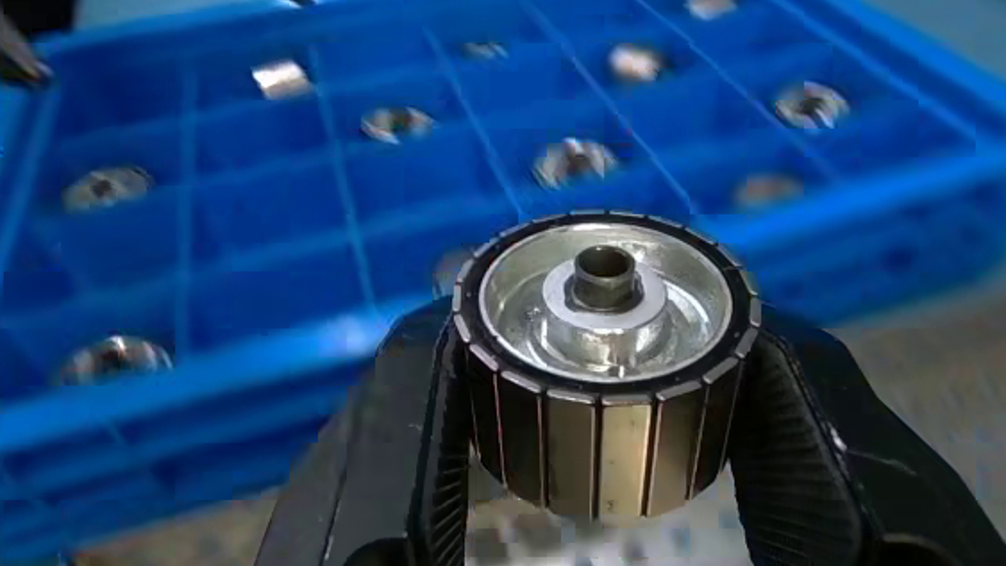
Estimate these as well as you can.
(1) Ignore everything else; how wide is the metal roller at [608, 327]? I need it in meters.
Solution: The metal roller at [608, 327] is approximately 0.030 meters in width.
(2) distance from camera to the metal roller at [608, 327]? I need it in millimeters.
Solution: From the viewpoint of this photo, the metal roller at [608, 327] is 76 millimeters away.
